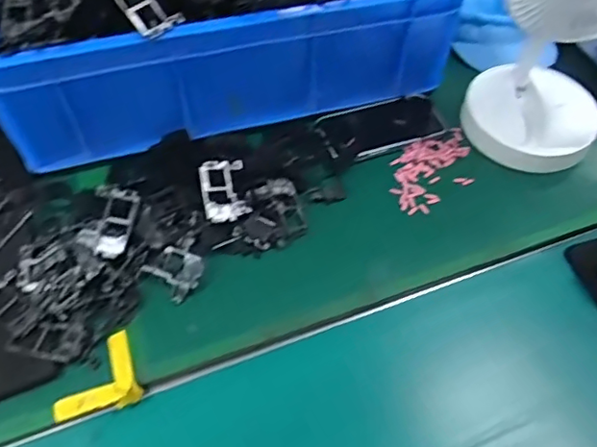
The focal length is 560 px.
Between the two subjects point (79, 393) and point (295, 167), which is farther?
point (295, 167)

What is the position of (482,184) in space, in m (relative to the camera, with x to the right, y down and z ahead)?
(0.216, -0.047, 0.646)

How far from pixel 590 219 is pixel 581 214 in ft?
0.04

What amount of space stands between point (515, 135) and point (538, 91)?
8.8cm

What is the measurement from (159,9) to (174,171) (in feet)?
0.56

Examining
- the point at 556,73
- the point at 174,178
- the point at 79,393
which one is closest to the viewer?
the point at 79,393

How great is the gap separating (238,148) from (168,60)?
0.13 meters

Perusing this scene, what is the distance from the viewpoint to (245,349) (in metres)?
0.54

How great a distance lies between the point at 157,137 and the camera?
2.142 feet

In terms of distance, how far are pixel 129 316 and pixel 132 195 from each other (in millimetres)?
117

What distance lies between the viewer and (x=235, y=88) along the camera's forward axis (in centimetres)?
63.2

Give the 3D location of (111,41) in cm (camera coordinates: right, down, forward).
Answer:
(-17.4, -17.0, 53.6)

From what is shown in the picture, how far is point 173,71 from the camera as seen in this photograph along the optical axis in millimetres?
584

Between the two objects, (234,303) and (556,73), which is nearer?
(234,303)

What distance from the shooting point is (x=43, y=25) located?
0.54 meters

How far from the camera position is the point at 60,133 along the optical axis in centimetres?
58.8

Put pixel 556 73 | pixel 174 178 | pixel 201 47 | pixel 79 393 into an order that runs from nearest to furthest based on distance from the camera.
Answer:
1. pixel 79 393
2. pixel 201 47
3. pixel 174 178
4. pixel 556 73

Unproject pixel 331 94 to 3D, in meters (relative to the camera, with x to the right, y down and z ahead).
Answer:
(0.039, -0.151, 0.655)

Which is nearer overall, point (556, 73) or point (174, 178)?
point (174, 178)

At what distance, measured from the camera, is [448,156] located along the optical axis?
2.148ft

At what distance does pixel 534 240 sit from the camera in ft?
2.12

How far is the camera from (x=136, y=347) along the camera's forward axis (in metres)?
0.53

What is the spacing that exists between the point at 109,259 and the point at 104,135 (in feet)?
0.47
